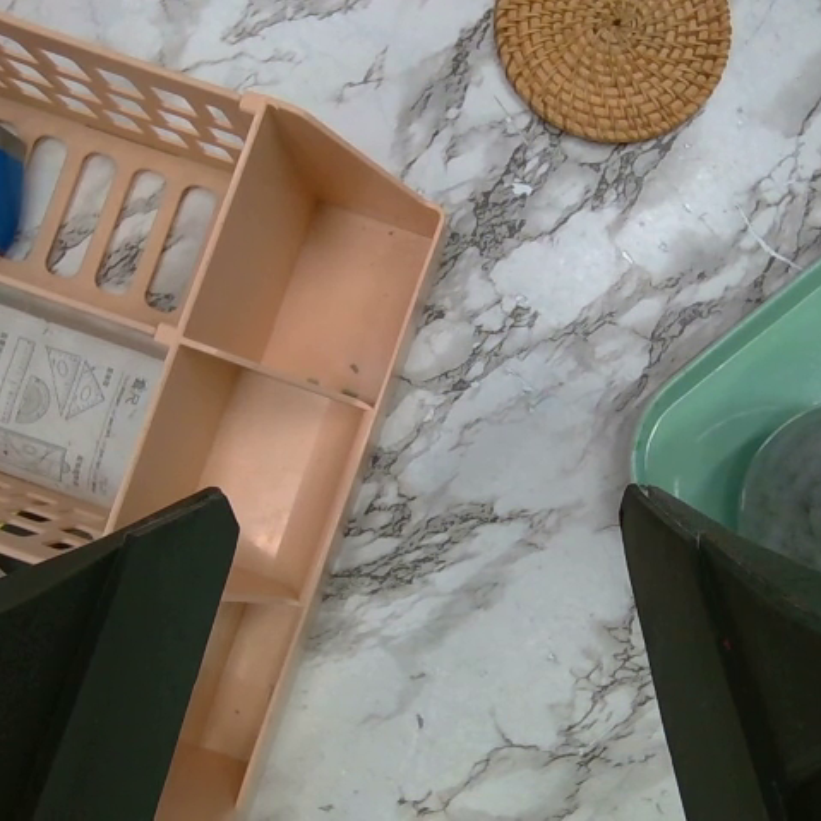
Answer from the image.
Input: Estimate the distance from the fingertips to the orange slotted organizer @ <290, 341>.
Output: approximately 17.3 cm
